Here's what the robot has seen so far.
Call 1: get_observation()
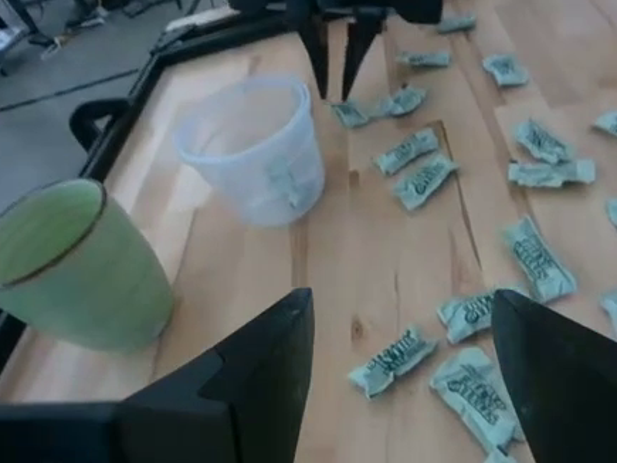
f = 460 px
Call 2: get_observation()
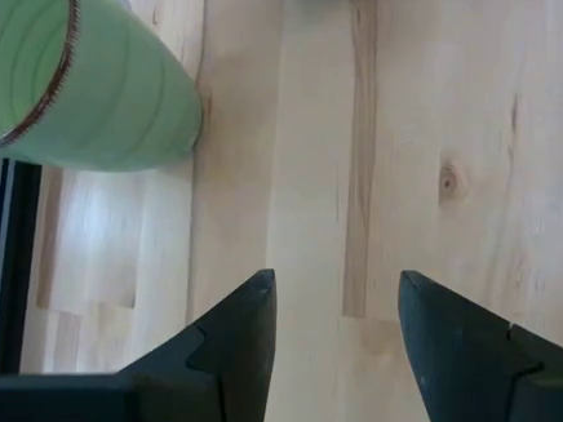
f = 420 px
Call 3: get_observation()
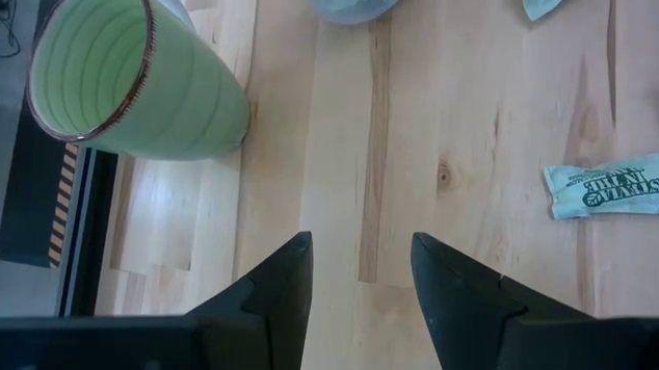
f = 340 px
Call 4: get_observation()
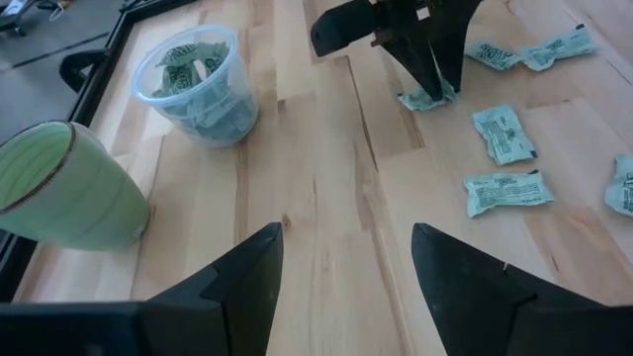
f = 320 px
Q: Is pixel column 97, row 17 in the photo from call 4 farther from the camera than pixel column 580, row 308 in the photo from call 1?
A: Yes
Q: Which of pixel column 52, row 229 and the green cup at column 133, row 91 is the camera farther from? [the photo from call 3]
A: Pixel column 52, row 229
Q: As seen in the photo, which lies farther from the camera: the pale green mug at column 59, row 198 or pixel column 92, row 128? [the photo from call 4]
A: Pixel column 92, row 128
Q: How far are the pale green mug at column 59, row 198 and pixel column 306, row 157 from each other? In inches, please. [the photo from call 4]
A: 7.5 inches
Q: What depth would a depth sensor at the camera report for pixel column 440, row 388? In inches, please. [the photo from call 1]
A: 9.4 inches
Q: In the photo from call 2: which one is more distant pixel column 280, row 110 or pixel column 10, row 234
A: Pixel column 10, row 234
